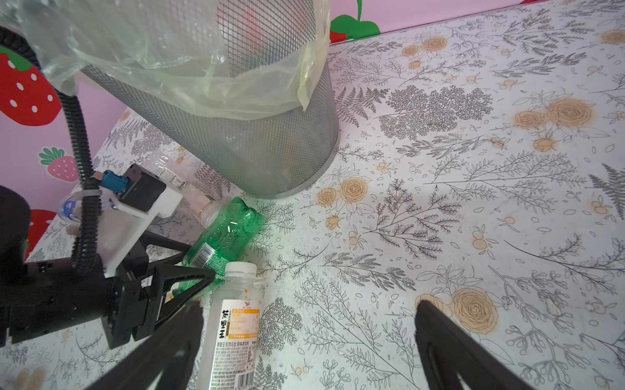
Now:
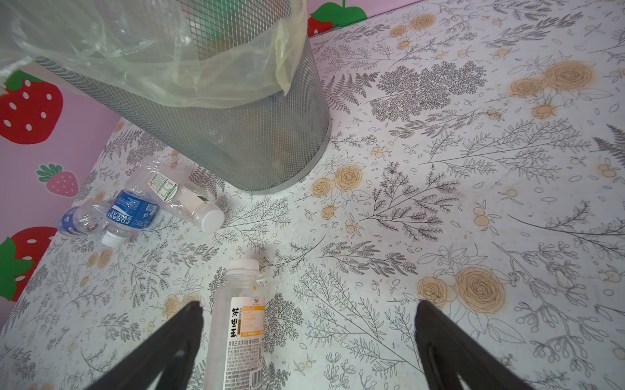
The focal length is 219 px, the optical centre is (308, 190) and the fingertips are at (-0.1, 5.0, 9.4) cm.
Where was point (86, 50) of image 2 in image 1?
[126, 59]
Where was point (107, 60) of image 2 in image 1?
[146, 71]
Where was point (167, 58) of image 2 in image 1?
[201, 72]
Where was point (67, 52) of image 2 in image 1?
[111, 60]
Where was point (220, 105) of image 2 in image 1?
[243, 117]
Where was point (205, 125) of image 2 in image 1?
[224, 133]
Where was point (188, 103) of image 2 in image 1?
[215, 114]
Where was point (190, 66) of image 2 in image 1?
[222, 82]
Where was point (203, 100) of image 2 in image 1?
[228, 112]
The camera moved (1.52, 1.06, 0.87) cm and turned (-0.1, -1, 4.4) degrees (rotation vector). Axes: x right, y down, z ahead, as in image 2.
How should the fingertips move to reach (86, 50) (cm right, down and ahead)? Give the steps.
Same point in image 1: (126, 59)
Lens distortion: small
Corrected for the turn = (126, 59) rotated by (0.1, 1, -4.4) degrees = (123, 74)
Shift in x = 123 - 86 = 37 px
Pixels from centre = 123 - 308 = -185 px
Depth = (focal length * move right - pixels from centre * move ahead) / shift = (219 * 1.52 - (-185) * 0.87) / 37 = (332.88 - (-160.95)) / 37 = 493.83 / 37 = 13.3 cm
Right of the camera ≈ -13.6 cm
Down from the camera ≈ -7.9 cm
From the fingertips = (right, down, depth) - fingertips = (-13.6, -7.9, 13.3) - (-0.1, 5.0, 9.4) = (-13.5, -12.9, 3.9) cm
Between the fingers? no
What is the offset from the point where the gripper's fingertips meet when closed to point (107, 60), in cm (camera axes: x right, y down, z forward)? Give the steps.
Same point in image 1: (146, 71)
Lens distortion: small
Corrected for the turn = (146, 71) rotated by (0.1, 1, -4.4) degrees = (143, 85)
Shift in x = 143 - 107 = 36 px
Pixels from centre = 143 - 308 = -165 px
Depth = (focal length * move right - pixels from centre * move ahead) / shift = (219 * 1.52 - (-165) * 0.87) / 36 = (332.88 - (-143.55)) / 36 = 476.43 / 36 = 13.2 cm
Right of the camera ≈ -12.2 cm
Down from the camera ≈ -7.3 cm
From the fingertips = (right, down, depth) - fingertips = (-12.2, -7.3, 13.2) - (-0.1, 5.0, 9.4) = (-12.1, -12.3, 3.8) cm
Between the fingers? no
